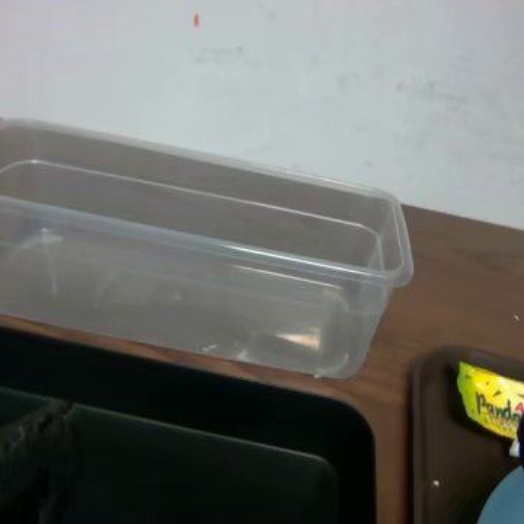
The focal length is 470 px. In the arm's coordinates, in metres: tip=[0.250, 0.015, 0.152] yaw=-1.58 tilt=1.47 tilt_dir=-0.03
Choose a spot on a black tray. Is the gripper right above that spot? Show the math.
Black tray: pixel (216, 449)
Where the gripper would land: below the image
Error right in the image ≈ -0.019 m
Error up in the image ≈ 0.109 m
Image right, in the arm's axes = (cos(yaw), sin(yaw)) = (cos(-1.58), sin(-1.58)) = (-0.009, -1.000)
Image up, in the arm's axes = (-sin(yaw), cos(yaw)) = (1.000, -0.009)
Move = error right × image right + error up × image up = -0.019 × (-0.009, -1.000) + 0.109 × (1.000, -0.009) = (0.109, 0.018) m
New position = tip + move = (0.250, 0.015) + (0.109, 0.018) = (0.359, 0.033) m
Distance to move = √(0.109² + 0.018²) = 0.110 m
Lined up (within 0.02 m)? 0.110 ≥ 0.02, so no
